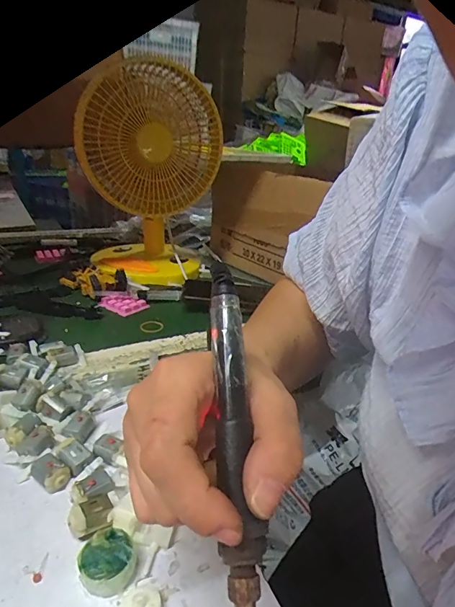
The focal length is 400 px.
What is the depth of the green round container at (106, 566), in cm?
24.7
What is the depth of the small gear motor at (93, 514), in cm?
27.2
